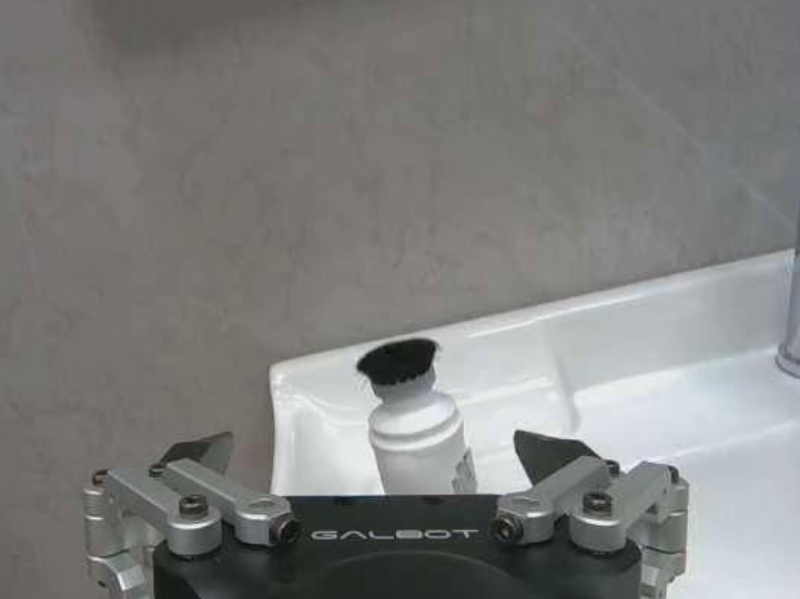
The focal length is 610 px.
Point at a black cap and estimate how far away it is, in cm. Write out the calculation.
Location: (398, 361)
Endpoints: (360, 370), (434, 355)
Apparent size = sqrt((434 - 360)**2 + (370 - 355)**2) = 76 px
Actual size ~ 3.2 cm
Distance from the camera = focal length * actual size / apparent size = 610 * 3.2 / 76 = 25.7 cm
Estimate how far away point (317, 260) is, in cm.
45.9
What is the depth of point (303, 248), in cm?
45.6
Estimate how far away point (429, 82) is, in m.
0.421
